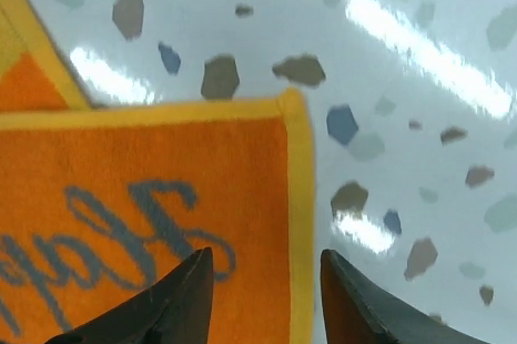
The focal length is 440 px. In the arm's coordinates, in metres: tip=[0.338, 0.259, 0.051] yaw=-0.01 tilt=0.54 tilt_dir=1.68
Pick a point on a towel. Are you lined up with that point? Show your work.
Towel: at (47, 216)
Where the gripper would land: (272, 222)
Error right in the picture ~ -0.095 m
Error up in the picture ~ 0.002 m
Picture right, in the arm's axes = (cos(yaw), sin(yaw)) = (cos(-0.01), sin(-0.01)) = (1.000, -0.010)
Picture up, in the arm's axes = (-sin(yaw), cos(yaw)) = (0.010, 1.000)
Move = error right * picture right + error up * picture up = -0.095 * (1.000, -0.010) + 0.002 * (0.010, 1.000) = (-0.095, 0.003) m
New position = tip + move = (0.338, 0.259) + (-0.095, 0.003) = (0.243, 0.262) m
Length of the move = sqrt((-0.095)**2 + 0.003**2) = 0.095 m
Lined up (within 0.02 m)? 0.095 >= 0.02, so no
